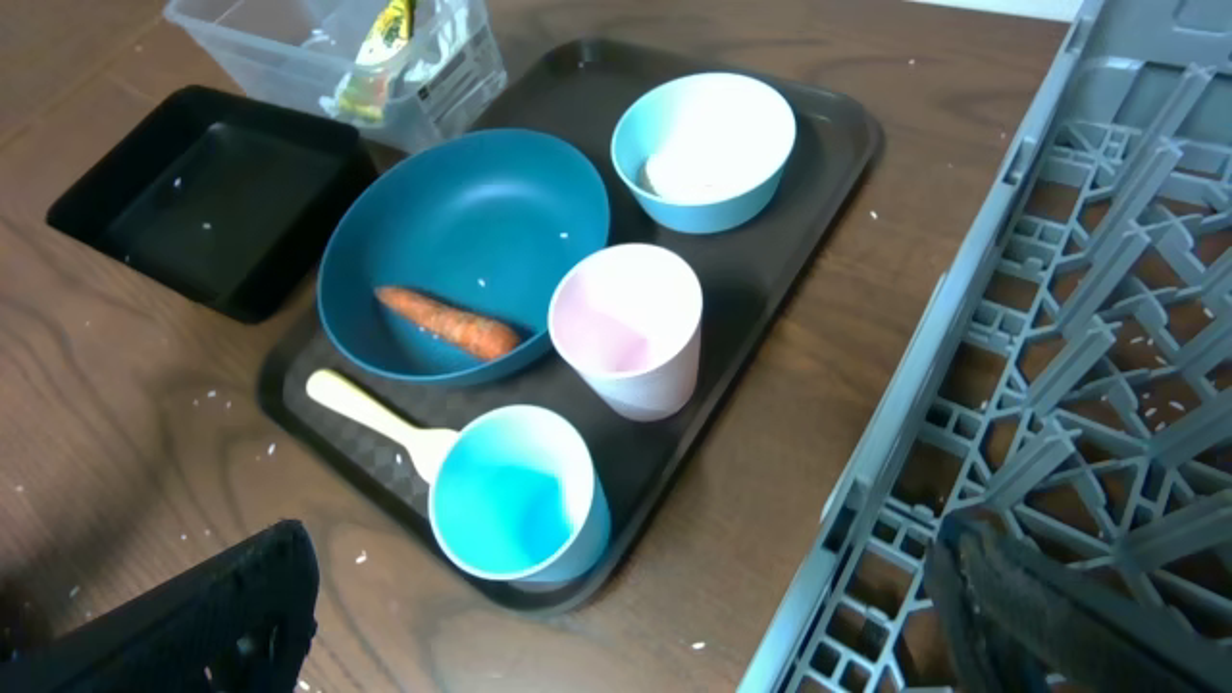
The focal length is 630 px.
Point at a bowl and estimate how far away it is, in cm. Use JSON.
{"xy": [468, 230], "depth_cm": 46.8}
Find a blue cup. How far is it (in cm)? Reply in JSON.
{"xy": [520, 516], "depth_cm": 33.7}
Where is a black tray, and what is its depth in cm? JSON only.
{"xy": [588, 79], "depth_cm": 53.8}
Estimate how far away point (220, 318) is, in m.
0.492
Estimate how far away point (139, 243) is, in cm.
56.5
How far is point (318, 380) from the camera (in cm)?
42.1
